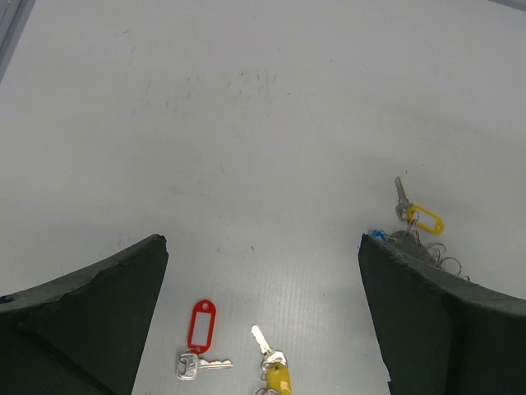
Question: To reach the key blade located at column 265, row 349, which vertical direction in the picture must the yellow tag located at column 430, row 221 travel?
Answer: down

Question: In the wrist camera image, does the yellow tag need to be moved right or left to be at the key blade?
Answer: left

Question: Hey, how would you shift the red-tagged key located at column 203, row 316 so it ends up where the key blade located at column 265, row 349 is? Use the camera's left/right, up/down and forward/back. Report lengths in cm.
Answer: right: 6.1 / down: 3.3 / forward: 0.2

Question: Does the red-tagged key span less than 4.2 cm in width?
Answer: yes

